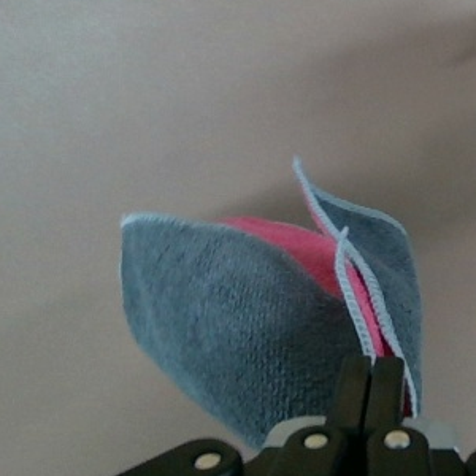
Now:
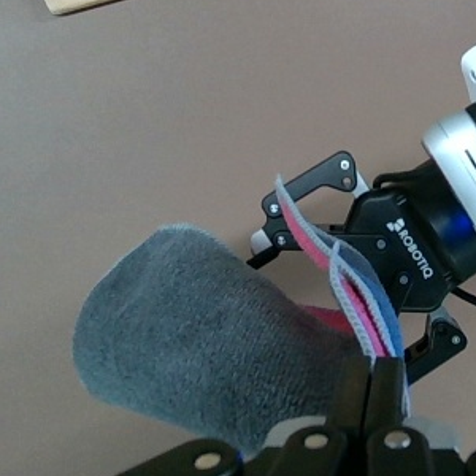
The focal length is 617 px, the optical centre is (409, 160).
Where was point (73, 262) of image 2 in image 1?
hidden
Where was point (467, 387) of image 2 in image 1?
out of view
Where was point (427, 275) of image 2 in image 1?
moved
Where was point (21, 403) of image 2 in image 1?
[144, 390]
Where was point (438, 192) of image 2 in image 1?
moved
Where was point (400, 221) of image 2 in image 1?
moved
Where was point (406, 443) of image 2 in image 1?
on the gripper
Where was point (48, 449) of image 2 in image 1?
[169, 436]
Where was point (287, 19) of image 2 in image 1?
out of view
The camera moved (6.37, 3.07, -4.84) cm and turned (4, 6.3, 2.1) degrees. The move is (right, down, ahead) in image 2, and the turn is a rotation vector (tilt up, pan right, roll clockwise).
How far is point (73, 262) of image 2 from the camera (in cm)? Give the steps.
In image 1: hidden, so can't triangulate
Estimated depth ~ 54.6 cm
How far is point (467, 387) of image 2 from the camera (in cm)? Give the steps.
In image 1: out of view, so can't triangulate
Estimated depth ~ 73.8 cm
